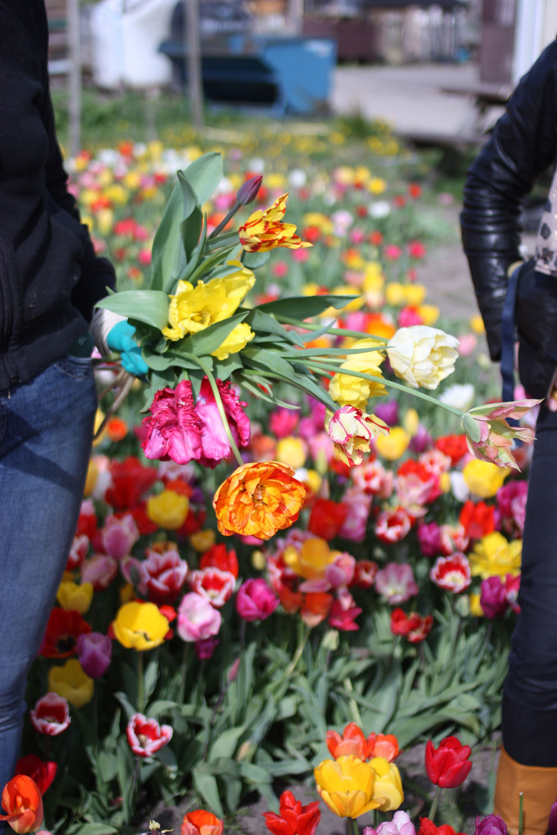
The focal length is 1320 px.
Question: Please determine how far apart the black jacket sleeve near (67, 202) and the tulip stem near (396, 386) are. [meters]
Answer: About 0.49 m

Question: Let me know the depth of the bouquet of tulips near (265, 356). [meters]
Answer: About 1.34 m

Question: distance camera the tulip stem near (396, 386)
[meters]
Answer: About 1.22 m

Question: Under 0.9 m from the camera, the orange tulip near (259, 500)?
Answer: No

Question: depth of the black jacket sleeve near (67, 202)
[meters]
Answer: About 1.50 m

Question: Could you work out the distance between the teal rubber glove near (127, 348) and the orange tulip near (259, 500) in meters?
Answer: About 0.24 m

